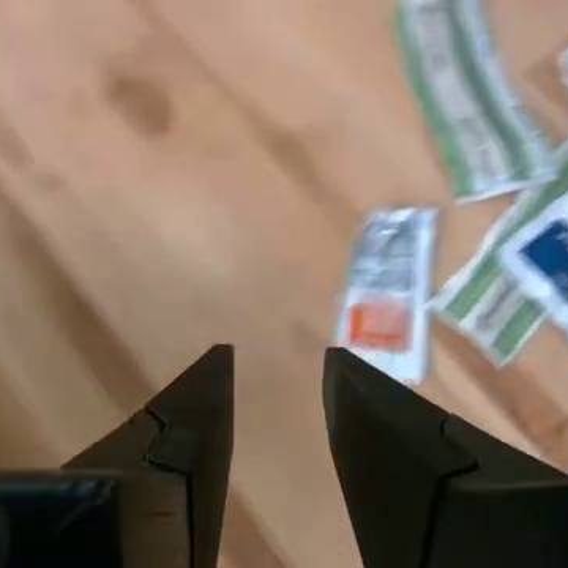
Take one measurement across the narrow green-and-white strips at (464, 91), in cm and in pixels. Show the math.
True size ≈ 3.5 cm
Opposite edges: (421, 109), (506, 76)
Size in pixels = √((506 − 421)² + (109 − 76)²) = 91 px
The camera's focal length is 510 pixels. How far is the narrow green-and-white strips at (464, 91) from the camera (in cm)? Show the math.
Depth = focal length × true size ÷ size in pixels = 510 × 3.5 ÷ 91 = 19.6 cm
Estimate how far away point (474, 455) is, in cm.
6.3
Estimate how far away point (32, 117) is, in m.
0.214
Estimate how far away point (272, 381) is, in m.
0.184
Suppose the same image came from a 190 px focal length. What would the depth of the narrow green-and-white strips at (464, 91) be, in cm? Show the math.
Depth = focal length × true size ÷ size in pixels = 190 × 3.5 ÷ 91 = 7.3 cm
